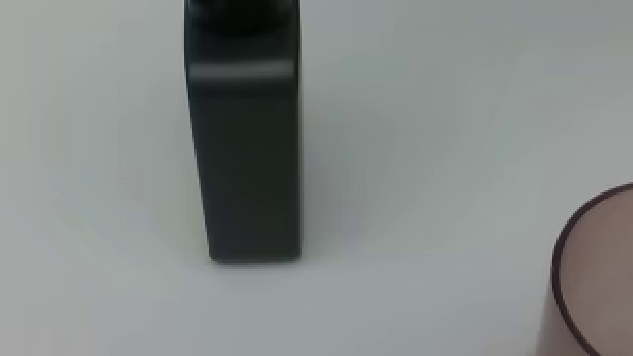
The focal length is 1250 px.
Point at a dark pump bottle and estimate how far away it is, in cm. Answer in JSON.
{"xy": [240, 9], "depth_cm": 34.9}
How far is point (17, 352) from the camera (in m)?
0.417
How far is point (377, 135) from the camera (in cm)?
47.5
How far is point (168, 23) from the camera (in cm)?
51.5
